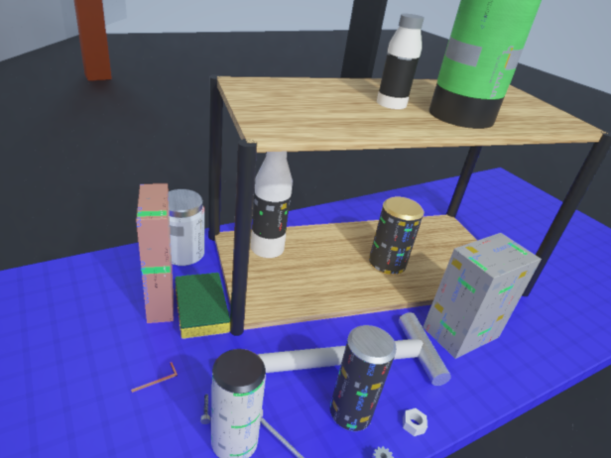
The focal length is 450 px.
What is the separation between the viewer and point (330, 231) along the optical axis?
876 mm

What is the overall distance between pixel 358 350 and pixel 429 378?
0.193 metres

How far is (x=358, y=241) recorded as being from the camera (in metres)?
0.861

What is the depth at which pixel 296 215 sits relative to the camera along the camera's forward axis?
928 millimetres

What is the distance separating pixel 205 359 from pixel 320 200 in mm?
1608

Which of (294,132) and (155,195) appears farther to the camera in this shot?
(155,195)

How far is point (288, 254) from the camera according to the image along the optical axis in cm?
80.1

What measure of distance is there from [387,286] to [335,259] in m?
0.102

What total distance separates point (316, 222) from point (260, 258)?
18.0 centimetres

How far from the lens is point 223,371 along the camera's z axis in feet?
1.435

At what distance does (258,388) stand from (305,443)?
143 mm

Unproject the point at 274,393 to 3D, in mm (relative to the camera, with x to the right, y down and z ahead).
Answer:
(-41, 210, 580)

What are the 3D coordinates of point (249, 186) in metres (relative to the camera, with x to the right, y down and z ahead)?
(-0.064, -0.048, 0.509)

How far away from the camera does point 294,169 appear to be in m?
2.407

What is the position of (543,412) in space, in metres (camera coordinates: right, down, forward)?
(0.679, 0.527, 1.350)

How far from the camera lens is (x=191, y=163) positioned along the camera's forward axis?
7.624ft

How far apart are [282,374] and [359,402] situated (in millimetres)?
128

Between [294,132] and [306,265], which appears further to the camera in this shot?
[306,265]

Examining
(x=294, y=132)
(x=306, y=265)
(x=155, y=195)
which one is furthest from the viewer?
(x=306, y=265)

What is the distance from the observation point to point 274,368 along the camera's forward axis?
592 millimetres

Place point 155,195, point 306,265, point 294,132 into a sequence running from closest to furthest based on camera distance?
point 294,132 → point 155,195 → point 306,265

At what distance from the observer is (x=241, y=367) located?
44.4cm
